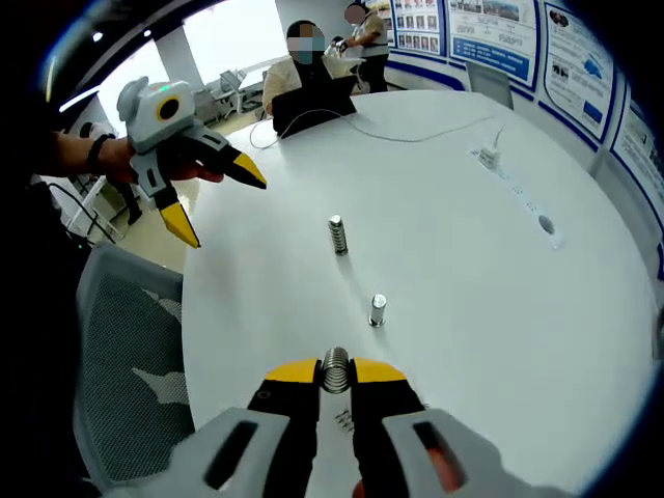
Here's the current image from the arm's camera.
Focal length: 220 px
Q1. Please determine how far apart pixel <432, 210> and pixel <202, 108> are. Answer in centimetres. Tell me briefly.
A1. Approximately 461.5cm.

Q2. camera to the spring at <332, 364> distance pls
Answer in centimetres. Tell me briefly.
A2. Depth: 11.0cm.

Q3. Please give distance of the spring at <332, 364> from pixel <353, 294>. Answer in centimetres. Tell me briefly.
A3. Around 13.0cm, point to point.

